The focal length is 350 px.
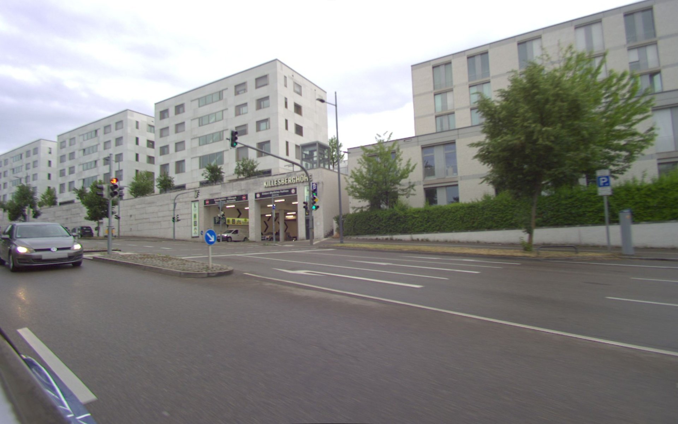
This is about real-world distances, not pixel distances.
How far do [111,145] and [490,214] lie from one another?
67.4 m

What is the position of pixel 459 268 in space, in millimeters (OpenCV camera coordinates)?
(3822, 1693, 10726)

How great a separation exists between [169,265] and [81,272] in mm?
2561

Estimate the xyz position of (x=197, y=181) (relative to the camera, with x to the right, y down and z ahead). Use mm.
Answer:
(-20354, -4297, 52494)

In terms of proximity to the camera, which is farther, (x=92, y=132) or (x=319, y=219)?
(x=92, y=132)

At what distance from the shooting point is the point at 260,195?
39.4 metres

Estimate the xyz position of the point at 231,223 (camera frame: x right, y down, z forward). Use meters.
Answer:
(-13.99, 1.65, 48.38)

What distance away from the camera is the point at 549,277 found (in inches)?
339

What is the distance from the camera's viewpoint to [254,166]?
4182 cm

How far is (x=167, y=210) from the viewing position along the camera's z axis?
48.0m

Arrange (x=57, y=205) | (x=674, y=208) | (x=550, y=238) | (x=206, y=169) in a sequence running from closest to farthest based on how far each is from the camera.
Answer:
(x=674, y=208) < (x=550, y=238) < (x=206, y=169) < (x=57, y=205)

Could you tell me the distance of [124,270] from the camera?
1041 cm

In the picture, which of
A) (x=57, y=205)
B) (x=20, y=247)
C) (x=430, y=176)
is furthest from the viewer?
(x=57, y=205)

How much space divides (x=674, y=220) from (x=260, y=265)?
17.6 meters

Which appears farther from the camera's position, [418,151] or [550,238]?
[418,151]

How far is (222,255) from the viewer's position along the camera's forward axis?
1551 cm

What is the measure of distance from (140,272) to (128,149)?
61.7m

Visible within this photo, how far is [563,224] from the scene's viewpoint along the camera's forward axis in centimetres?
1835

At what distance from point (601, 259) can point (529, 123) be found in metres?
5.37

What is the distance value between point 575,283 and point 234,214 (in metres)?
45.6

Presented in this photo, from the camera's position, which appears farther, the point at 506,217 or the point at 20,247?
the point at 506,217

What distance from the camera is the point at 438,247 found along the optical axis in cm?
1837

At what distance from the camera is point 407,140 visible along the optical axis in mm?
31751
